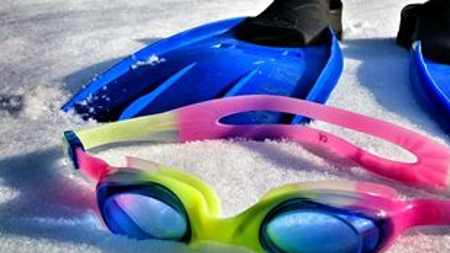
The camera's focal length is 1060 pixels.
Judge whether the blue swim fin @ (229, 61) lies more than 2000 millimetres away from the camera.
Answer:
no
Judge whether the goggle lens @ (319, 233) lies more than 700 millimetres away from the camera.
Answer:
no
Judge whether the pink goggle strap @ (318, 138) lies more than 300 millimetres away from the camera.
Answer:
yes
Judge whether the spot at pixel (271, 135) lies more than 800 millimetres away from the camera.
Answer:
no
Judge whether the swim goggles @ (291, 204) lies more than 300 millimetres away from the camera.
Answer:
yes
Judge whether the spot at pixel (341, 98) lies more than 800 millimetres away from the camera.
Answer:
no
